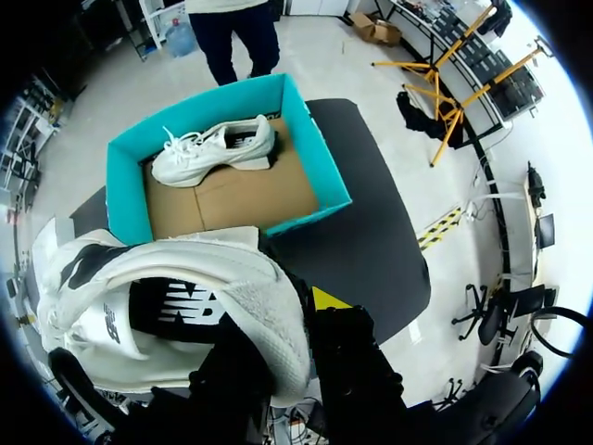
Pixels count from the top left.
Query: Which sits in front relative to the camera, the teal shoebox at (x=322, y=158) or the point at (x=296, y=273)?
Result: teal shoebox at (x=322, y=158)
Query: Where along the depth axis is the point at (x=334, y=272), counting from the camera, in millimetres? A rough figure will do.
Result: 431
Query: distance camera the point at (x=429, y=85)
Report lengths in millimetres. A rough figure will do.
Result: 1680
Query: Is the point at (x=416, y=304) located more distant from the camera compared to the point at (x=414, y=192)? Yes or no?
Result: no
